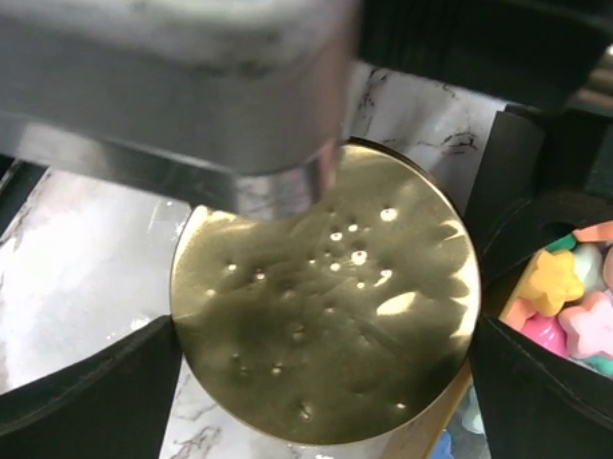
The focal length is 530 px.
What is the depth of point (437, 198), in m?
0.13
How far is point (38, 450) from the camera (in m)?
0.08
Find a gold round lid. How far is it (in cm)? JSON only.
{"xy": [323, 320], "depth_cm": 13.7}
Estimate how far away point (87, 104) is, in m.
0.04
